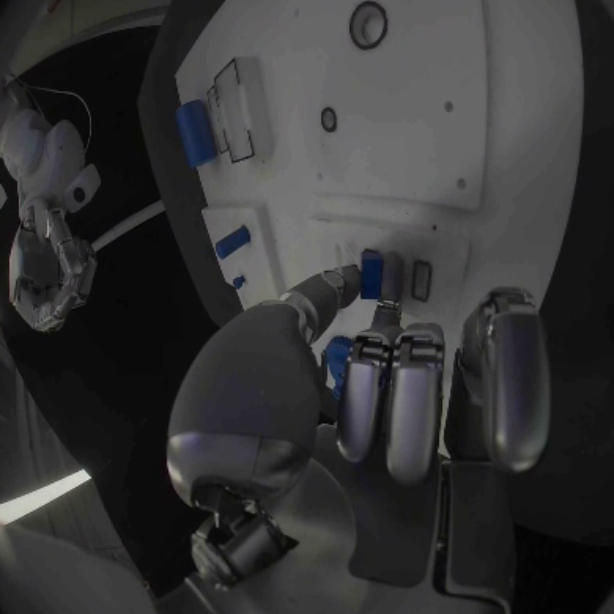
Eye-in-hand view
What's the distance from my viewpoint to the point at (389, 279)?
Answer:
Roughly 13.0 centimetres.
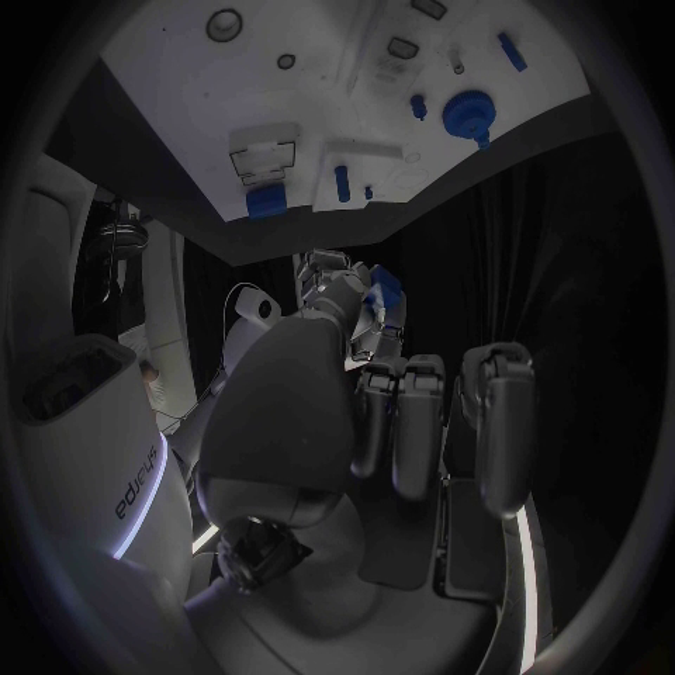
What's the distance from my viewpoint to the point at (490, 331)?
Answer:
Roughly 93.3 centimetres.
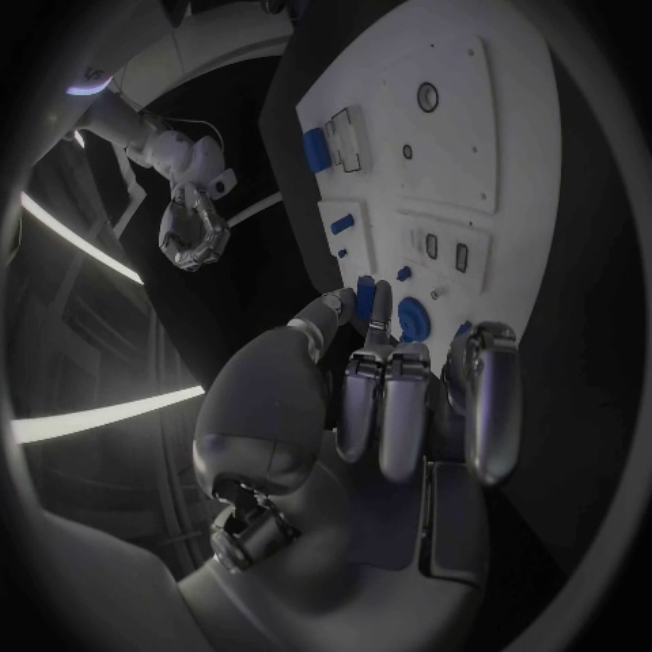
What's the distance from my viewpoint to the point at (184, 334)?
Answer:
Roughly 102.7 centimetres.
